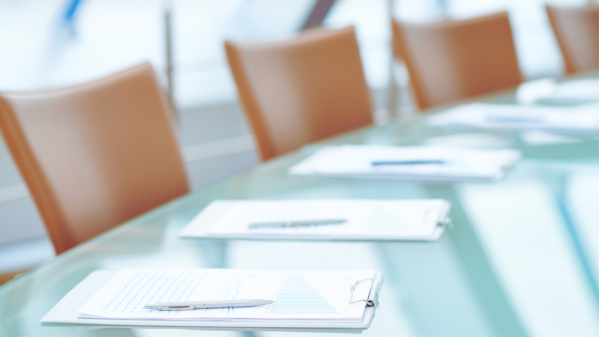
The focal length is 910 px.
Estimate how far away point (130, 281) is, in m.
0.990
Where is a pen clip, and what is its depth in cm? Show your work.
Location: (174, 308)
Opposite edges: (152, 308), (195, 308)
Size in the image = 195 - 152 = 43 px
Actual size: about 4.3 cm
Distance from the camera = focal length * actual size / size in the image = 910 * 4.3 / 43 = 91.0 cm
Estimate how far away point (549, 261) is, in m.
0.962
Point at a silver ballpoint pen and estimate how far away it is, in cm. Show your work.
Location: (205, 304)
Opposite edges: (146, 306), (273, 302)
Size in the image = sqrt((273 - 146)^2 + (306 - 302)^2) = 127 px
Actual size: about 12.7 cm
Distance from the camera = focal length * actual size / size in the image = 910 * 12.7 / 127 = 91.0 cm
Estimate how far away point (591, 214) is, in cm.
106.5
